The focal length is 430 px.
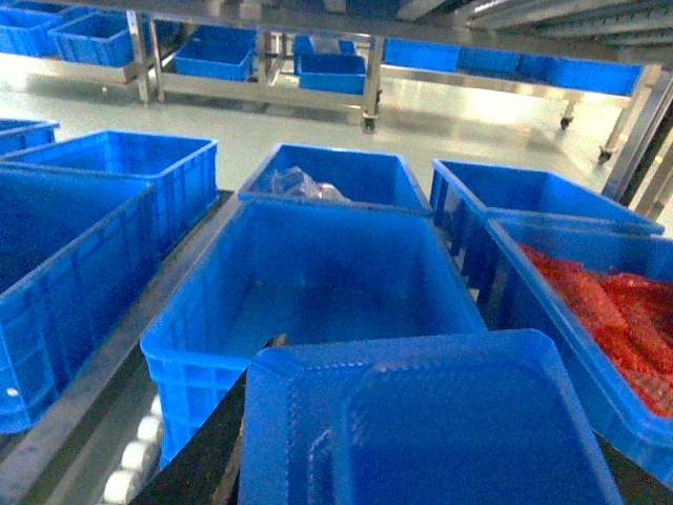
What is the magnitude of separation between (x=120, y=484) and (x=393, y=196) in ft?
2.983

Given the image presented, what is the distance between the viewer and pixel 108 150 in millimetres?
1150

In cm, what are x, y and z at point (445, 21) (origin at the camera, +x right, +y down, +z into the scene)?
(21.8, -53.0, 92.5)

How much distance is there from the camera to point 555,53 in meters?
0.958

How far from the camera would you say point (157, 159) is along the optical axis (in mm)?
1165

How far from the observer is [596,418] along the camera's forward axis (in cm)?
39.2

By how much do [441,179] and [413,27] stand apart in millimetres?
351

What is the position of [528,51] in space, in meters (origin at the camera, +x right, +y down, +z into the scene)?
(0.415, -0.481, 0.956)

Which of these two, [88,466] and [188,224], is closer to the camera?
[88,466]

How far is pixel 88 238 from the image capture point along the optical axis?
21.09 inches

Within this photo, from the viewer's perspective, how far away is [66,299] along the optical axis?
1.637 feet

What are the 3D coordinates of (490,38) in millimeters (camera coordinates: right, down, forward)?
(324, -502, 943)

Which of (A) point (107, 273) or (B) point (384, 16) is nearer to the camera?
(A) point (107, 273)

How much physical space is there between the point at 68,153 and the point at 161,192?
0.365m

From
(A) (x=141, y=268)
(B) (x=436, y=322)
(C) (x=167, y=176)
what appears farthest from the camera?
(C) (x=167, y=176)

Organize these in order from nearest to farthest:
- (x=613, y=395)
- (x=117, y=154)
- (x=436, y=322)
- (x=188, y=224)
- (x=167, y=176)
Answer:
1. (x=613, y=395)
2. (x=436, y=322)
3. (x=167, y=176)
4. (x=188, y=224)
5. (x=117, y=154)

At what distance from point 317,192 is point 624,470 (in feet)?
3.018

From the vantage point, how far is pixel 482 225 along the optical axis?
30.30 inches

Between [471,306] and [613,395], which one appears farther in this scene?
[471,306]

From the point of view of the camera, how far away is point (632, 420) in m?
0.333

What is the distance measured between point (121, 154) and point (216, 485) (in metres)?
1.300

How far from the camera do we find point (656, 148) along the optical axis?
3.117 feet

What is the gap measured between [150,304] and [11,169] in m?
0.374
